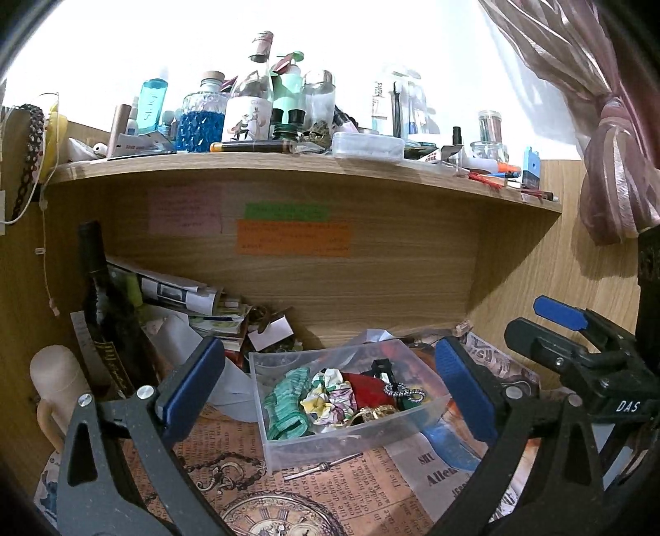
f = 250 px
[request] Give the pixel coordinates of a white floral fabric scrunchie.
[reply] (330,396)
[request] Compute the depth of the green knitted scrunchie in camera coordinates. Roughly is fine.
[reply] 25 cm
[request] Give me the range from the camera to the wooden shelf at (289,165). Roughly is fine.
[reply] 21 cm
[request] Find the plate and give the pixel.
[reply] I can't find the plate in this picture.
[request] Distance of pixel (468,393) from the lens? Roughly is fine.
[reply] 7 cm
